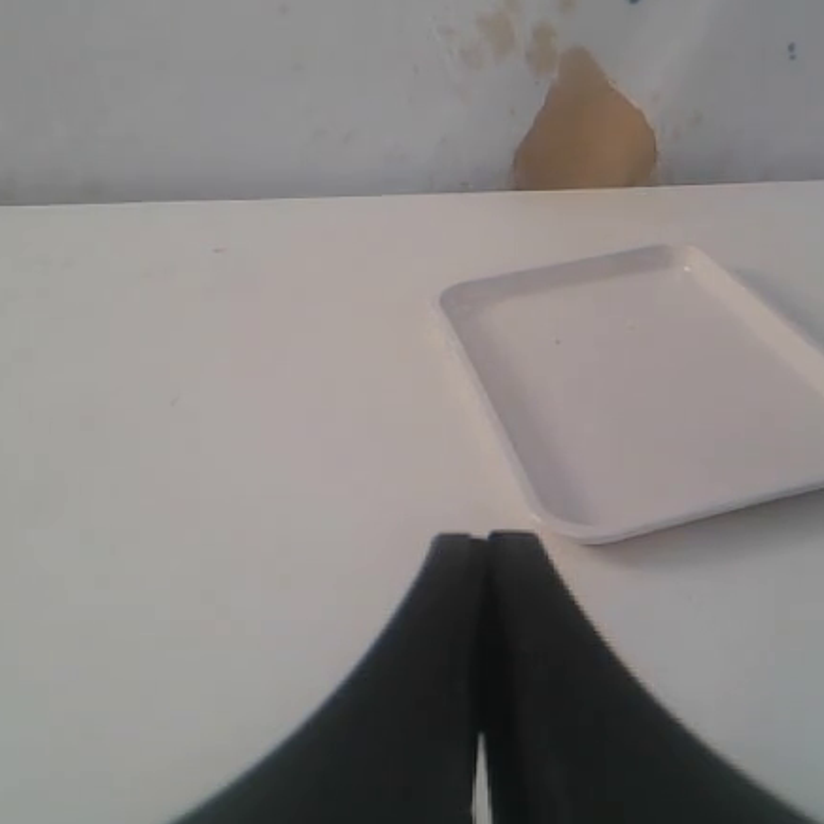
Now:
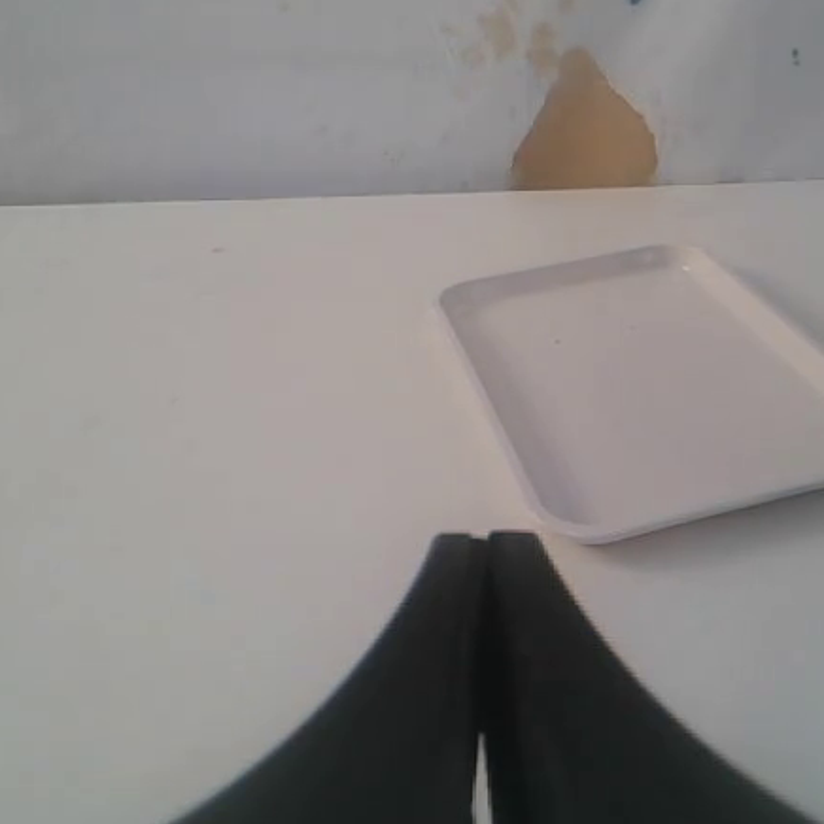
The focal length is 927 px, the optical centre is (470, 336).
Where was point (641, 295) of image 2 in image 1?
[641, 295]
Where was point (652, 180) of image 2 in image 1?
[653, 177]
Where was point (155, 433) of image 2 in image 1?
[156, 435]
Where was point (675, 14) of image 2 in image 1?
[675, 13]
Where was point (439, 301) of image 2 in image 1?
[439, 301]
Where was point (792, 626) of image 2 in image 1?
[793, 626]
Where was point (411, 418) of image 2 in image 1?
[411, 419]
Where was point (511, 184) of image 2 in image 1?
[511, 183]
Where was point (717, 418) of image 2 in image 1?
[717, 418]
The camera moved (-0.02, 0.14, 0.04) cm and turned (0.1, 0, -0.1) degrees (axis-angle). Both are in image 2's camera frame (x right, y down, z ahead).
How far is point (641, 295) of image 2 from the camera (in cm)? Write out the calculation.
Same point in image 1: (641, 295)
Lens distortion: small
Corrected for the turn = (641, 295) rotated by (-0.1, 0, 0.1) degrees = (641, 297)
Shift in y = 297 - 295 = 2 px, too small to triangulate
Estimated depth ≈ 57.8 cm
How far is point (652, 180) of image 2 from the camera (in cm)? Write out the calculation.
Same point in image 1: (653, 177)
Lens distortion: small
Corrected for the turn = (653, 177) rotated by (-0.1, 0, 0.1) degrees = (653, 179)
Shift in x = 653 - 652 = 1 px, too small to triangulate
Estimated depth ≈ 74.7 cm
